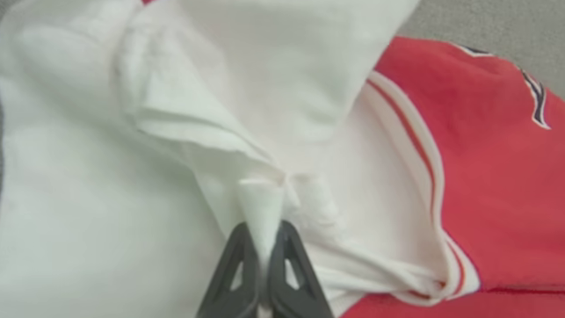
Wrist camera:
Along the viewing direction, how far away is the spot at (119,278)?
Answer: 10.6 cm
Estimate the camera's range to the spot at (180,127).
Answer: 9.5 cm
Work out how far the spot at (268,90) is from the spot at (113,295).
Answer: 6.6 cm
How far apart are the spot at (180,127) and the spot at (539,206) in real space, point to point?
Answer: 16.7 cm
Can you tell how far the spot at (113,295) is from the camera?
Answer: 10.4 cm
